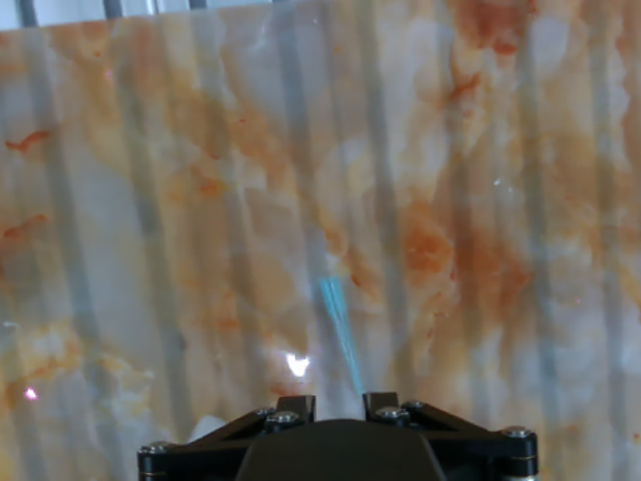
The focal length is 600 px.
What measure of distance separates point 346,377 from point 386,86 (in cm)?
15.3

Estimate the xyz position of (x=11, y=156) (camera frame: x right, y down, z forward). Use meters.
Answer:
(-0.147, -0.040, 0.295)

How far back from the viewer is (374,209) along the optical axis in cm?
31.1

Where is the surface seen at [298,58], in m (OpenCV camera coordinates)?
(-0.011, -0.089, 0.298)

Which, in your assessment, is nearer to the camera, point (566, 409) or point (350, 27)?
point (350, 27)

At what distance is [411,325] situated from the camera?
12.61 inches

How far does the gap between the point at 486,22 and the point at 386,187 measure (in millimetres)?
96

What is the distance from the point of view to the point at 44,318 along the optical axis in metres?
0.31

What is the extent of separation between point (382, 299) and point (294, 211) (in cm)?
6.6

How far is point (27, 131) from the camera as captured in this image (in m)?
0.29

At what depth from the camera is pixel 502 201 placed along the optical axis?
314 mm

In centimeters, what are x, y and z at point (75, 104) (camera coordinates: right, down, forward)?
(-11.7, -6.5, 29.4)

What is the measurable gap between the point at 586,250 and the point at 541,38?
11.4 cm

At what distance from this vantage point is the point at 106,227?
0.993 feet

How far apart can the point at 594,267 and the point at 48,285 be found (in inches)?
11.17

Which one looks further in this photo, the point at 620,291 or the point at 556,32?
the point at 620,291

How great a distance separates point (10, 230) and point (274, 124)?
138mm

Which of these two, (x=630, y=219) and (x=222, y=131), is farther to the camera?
(x=630, y=219)

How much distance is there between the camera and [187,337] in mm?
313

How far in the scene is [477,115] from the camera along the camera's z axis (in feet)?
1.01

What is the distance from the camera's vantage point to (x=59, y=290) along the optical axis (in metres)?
0.30
